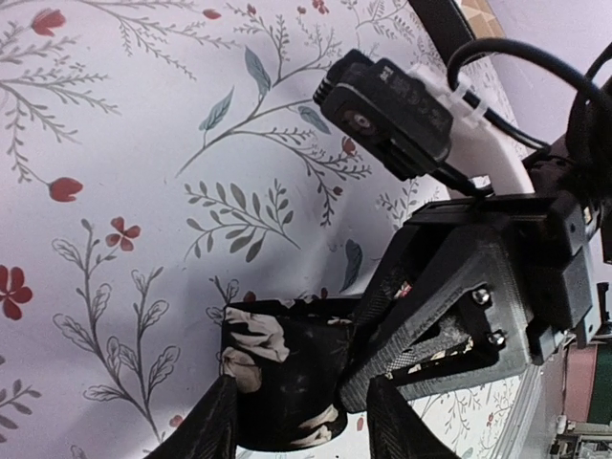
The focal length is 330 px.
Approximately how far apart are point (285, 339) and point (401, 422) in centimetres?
4.3

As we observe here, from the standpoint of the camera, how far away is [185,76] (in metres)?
0.125

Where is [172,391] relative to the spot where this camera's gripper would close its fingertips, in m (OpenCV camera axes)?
(-0.048, 0.009, 0.008)

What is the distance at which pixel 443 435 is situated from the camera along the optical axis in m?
0.204

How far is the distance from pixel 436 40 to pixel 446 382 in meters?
0.347

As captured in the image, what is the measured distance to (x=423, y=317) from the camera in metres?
0.107

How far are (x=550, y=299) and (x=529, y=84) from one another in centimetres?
65.0

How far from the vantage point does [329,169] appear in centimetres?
16.9

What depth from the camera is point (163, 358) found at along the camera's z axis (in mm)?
102

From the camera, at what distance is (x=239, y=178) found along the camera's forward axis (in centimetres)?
13.5

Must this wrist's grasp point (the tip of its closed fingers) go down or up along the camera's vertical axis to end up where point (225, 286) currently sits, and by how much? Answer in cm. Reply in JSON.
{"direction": "up", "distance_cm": 2.8}

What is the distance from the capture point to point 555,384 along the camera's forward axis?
0.523 meters

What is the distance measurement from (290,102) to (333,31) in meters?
0.083

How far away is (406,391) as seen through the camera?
0.114 m

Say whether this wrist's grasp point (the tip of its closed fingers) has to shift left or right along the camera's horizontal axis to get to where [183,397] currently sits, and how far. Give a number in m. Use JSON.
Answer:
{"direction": "left", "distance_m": 0.045}

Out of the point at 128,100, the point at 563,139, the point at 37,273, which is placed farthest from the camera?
the point at 563,139

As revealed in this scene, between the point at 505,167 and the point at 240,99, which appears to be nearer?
the point at 505,167

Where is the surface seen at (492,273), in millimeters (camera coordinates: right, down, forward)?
(68, 18, 103)

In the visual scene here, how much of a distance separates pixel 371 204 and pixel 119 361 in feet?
0.491

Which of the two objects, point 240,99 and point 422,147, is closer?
point 422,147

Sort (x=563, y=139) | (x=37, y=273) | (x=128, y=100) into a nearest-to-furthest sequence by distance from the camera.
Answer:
(x=37, y=273) < (x=128, y=100) < (x=563, y=139)

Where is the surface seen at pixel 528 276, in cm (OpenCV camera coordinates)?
(8.7, 2.0, 10.5)

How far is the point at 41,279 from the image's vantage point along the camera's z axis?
81 millimetres

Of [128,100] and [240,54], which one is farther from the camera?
[240,54]

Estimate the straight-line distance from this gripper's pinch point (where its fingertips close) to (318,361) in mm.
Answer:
10

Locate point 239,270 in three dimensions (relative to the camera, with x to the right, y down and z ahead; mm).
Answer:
(-25, 18, 128)

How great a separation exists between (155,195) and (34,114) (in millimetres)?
57
